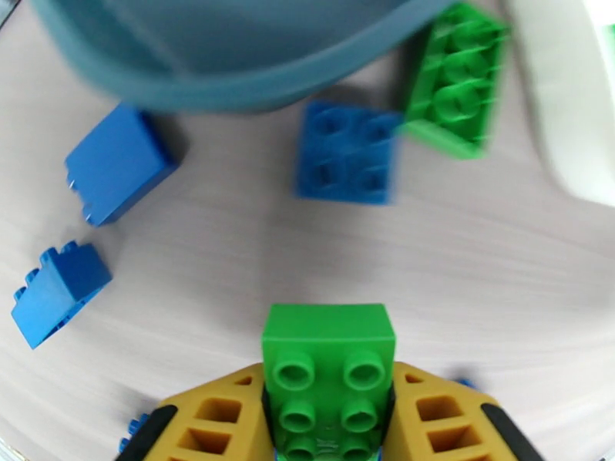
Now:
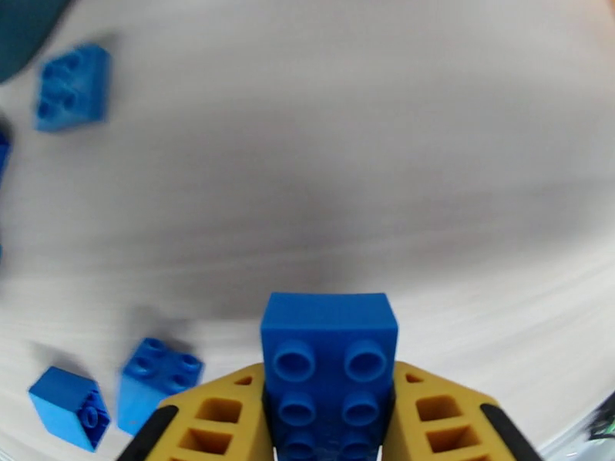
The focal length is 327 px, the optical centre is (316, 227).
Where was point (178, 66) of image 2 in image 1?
[446, 206]
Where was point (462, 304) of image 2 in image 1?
[518, 415]
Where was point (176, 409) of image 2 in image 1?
on the gripper
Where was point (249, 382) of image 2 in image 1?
on the gripper
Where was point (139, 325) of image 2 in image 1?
hidden
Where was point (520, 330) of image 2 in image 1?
[535, 434]
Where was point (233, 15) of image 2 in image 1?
[494, 176]
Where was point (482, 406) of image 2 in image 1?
on the gripper
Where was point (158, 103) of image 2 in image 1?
[420, 235]
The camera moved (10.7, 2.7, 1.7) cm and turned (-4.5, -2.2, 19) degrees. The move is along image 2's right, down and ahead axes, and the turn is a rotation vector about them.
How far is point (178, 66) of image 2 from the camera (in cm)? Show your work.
Same point in image 1: (446, 206)
Lens distortion: too large to triangulate
Depth by eye ≈ 10.8 cm
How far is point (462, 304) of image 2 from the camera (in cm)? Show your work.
Same point in image 1: (518, 415)
Lens distortion: too large to triangulate
Depth by eye ≈ 14.1 cm
